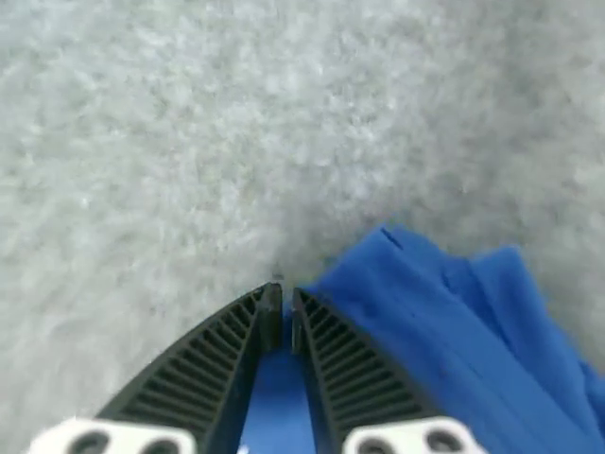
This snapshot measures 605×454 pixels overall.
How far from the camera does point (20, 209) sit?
13.1cm

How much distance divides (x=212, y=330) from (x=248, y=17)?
94 millimetres

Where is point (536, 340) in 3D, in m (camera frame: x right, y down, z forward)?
(0.060, 0.030, 0.114)

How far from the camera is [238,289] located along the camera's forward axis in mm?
130

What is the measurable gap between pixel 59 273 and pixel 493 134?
13.9 cm

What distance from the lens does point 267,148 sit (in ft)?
0.430

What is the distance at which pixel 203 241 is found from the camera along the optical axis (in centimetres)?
13.0

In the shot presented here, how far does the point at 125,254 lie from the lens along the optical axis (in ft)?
0.427

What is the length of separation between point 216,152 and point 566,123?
108mm

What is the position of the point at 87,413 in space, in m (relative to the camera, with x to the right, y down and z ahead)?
(-0.068, 0.056, 0.128)

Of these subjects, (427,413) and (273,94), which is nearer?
(427,413)

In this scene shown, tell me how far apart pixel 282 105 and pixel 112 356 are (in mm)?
92

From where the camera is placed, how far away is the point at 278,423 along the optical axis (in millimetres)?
123

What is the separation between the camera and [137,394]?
0.085 metres

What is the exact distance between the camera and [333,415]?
0.272 feet

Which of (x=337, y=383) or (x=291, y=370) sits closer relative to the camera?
(x=337, y=383)

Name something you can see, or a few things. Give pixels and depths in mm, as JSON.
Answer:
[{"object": "blue printed shirt", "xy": [454, 331], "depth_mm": 116}]
